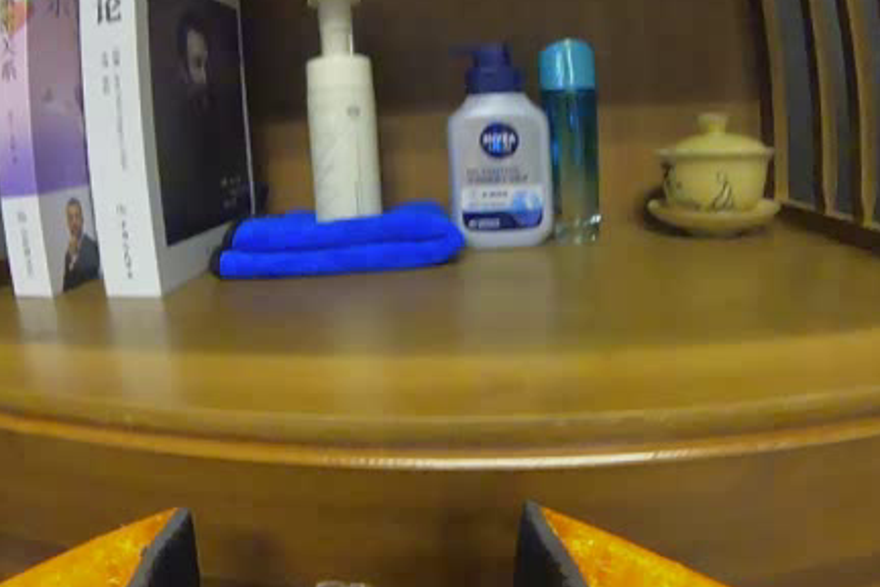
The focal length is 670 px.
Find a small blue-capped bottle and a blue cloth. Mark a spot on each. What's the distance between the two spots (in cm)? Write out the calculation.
Small blue-capped bottle: pixel (563, 60), depth ≈ 38.2 cm
Blue cloth: pixel (408, 237), depth ≈ 36.1 cm
Gap in the image plane ≈ 16.0 cm
Depth gap = 38.2 − 36.1 = 2.1 cm
Straight-line distance = √(gap in the image plane² + depth gap²) = √(16.0² + 2.1²) = 16.1 cm
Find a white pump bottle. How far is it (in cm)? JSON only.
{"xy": [337, 70], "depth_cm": 40.5}
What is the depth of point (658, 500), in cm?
15.5
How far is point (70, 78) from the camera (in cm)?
35.2
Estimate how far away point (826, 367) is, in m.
0.17
